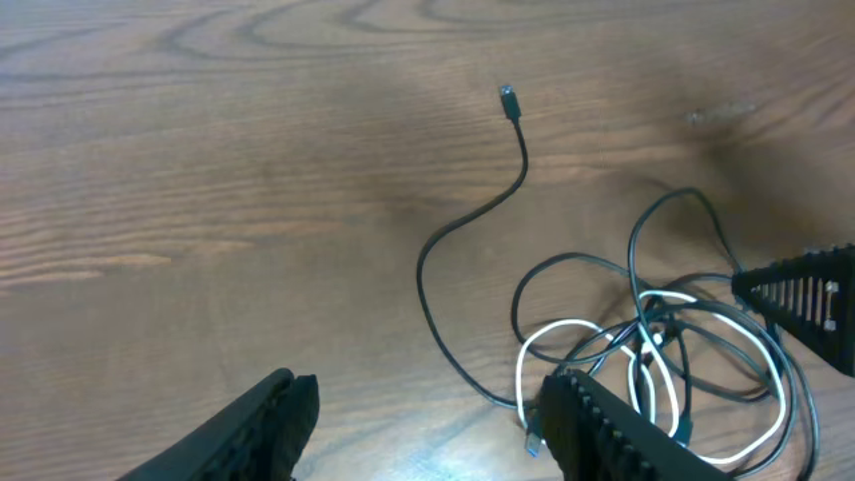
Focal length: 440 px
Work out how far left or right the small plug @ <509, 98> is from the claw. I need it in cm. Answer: 8.5 cm right
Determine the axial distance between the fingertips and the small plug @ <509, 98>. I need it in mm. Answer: 419 mm
